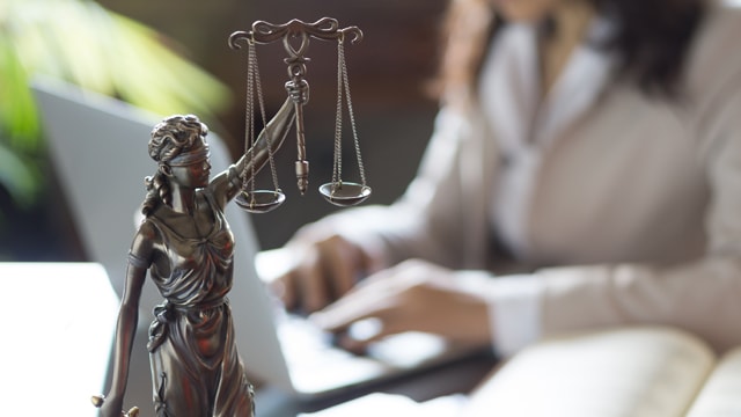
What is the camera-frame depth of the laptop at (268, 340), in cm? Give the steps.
Edge pixels: (36, 81), (370, 381)
Physical size across the line of sight ~ 28.4 cm
Apparent size = sqrt((370 - 36)**2 + (381 - 81)**2) = 449 px
Focal length ~ 1630 px
Depth = focal length * physical size / apparent size = 1630 * 28.4 / 449 = 103.1 cm
